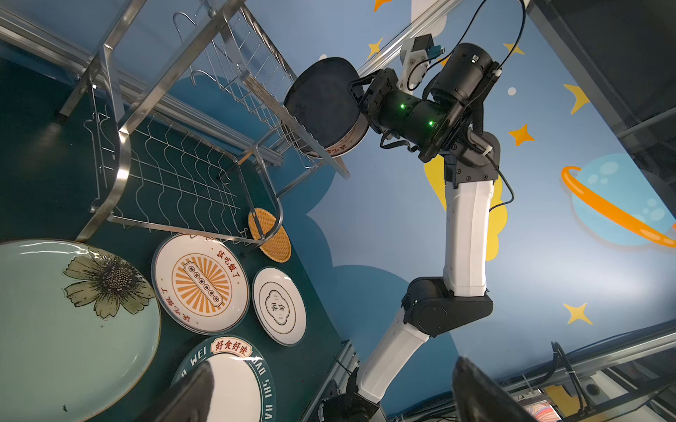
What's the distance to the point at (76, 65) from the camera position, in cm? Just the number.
37.2
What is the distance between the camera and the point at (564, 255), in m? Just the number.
0.659
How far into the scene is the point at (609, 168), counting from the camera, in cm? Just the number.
62.6
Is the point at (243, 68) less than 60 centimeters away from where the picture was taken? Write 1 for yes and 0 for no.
1
